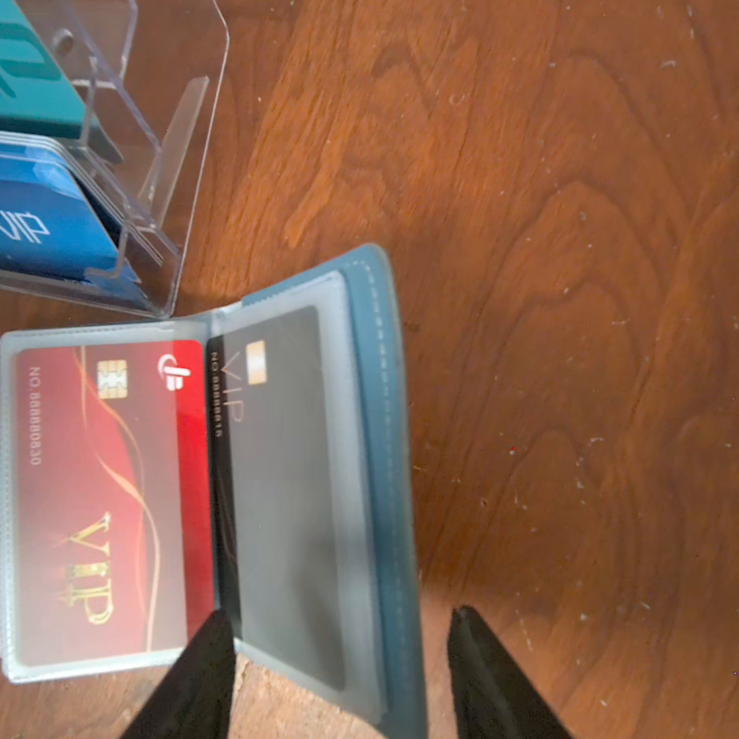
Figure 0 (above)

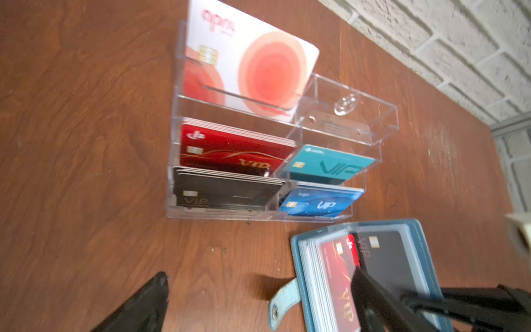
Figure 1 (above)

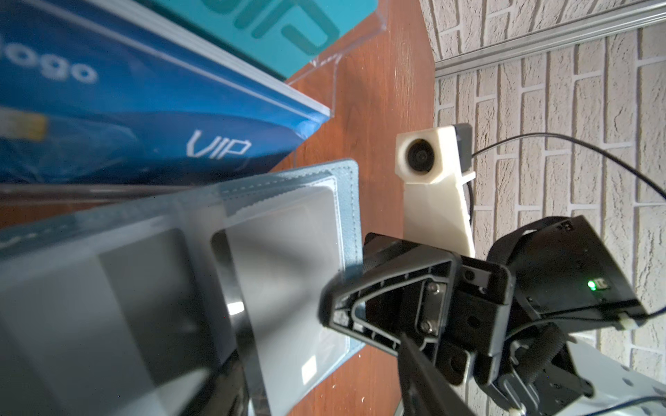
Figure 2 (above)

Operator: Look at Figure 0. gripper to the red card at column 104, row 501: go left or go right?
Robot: Left
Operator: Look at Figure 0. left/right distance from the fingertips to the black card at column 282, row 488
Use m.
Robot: 0.013 meters left
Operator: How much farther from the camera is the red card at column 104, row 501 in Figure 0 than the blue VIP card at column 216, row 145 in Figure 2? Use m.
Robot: 0.053 meters
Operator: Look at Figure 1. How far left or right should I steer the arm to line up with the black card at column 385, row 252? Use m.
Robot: 0.132 meters right
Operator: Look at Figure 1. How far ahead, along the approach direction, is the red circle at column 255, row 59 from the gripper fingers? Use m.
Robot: 0.087 meters
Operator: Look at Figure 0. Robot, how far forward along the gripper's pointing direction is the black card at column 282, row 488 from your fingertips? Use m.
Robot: 0.023 meters
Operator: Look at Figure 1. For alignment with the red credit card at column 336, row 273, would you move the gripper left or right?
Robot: Right
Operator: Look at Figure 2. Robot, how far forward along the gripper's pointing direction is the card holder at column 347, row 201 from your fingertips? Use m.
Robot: 0.034 meters
